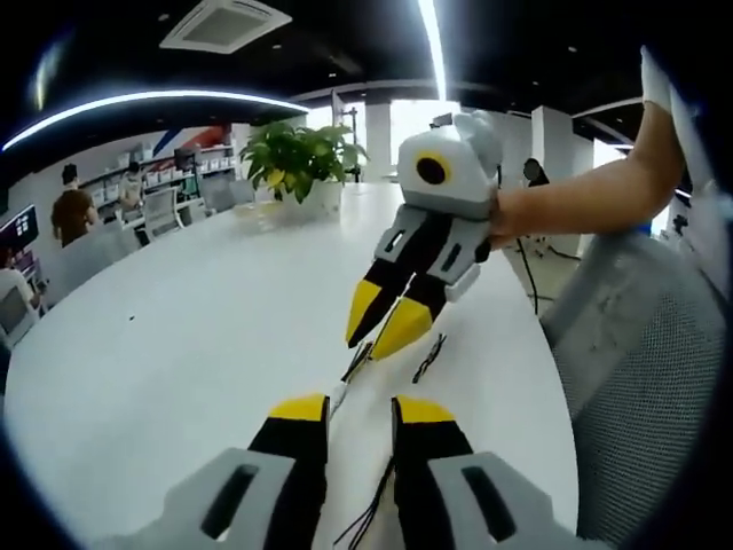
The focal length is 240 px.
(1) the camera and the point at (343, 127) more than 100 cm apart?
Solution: no
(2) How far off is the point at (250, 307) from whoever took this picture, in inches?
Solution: 12.1 in
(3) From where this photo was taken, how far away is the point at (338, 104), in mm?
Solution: 1728 mm
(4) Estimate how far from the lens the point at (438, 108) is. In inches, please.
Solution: 169.4 in
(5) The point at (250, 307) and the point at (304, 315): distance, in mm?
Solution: 83 mm
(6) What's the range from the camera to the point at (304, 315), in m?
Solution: 0.292 m
